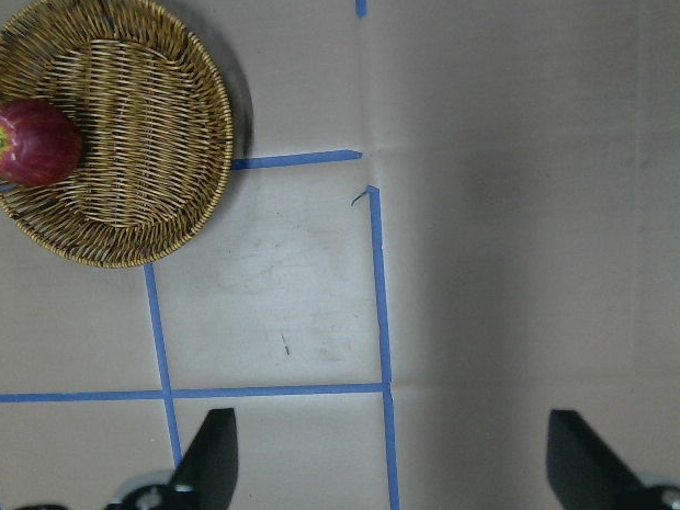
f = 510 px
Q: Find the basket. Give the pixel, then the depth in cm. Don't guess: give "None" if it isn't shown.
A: (x=140, y=115), 48cm
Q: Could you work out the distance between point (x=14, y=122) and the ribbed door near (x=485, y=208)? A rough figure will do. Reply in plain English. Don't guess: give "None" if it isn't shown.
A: None
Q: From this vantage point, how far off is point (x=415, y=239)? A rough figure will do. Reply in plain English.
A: Close to 49cm.
